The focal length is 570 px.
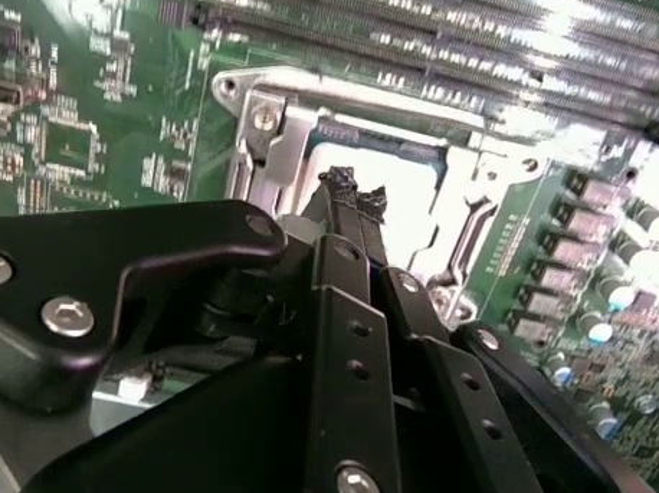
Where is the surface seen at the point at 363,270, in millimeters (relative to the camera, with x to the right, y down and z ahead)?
(7, 5, 119)

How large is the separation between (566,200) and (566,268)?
2.2cm

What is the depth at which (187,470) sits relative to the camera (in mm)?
63

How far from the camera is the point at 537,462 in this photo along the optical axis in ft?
0.33

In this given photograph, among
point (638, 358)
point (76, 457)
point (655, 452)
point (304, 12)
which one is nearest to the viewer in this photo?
point (76, 457)

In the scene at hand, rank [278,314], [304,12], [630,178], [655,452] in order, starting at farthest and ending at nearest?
[655,452] > [630,178] > [304,12] > [278,314]

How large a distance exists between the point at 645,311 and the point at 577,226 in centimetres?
4.9

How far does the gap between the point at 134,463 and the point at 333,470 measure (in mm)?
22

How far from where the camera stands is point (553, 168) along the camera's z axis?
0.589 ft

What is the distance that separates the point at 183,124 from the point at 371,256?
7.5cm

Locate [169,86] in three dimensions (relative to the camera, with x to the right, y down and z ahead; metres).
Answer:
(-0.047, -0.047, 0.165)

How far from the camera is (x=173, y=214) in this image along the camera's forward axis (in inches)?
3.97

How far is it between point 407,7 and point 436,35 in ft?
0.04

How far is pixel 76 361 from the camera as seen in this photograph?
66 millimetres

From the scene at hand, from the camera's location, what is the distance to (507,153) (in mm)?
175

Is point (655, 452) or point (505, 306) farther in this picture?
point (655, 452)

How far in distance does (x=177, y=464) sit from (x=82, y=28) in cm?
13.8

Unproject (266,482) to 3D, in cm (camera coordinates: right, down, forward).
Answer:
(-0.7, 2.8, 6.7)

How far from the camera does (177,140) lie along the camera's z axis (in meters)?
0.17

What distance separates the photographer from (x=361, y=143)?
16.8cm

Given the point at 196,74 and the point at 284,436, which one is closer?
the point at 284,436

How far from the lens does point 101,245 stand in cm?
8.5
